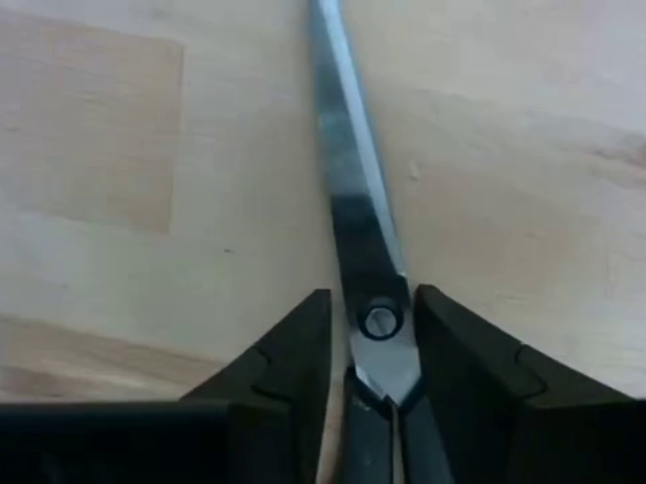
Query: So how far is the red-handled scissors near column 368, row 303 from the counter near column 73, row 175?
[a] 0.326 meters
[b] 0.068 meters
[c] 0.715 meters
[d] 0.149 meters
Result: [b] 0.068 meters
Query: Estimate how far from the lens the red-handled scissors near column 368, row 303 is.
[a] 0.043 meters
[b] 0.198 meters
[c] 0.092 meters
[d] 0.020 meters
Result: [c] 0.092 meters
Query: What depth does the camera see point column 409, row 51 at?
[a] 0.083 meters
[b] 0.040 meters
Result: [a] 0.083 meters
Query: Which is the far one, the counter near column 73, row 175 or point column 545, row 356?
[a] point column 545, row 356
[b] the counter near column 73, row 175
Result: [b] the counter near column 73, row 175
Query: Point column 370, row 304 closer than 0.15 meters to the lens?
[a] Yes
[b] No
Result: [a] Yes
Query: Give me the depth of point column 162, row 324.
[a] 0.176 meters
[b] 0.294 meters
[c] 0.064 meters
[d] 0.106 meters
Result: [d] 0.106 meters
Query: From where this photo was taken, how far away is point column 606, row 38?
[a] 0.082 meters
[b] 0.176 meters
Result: [a] 0.082 meters
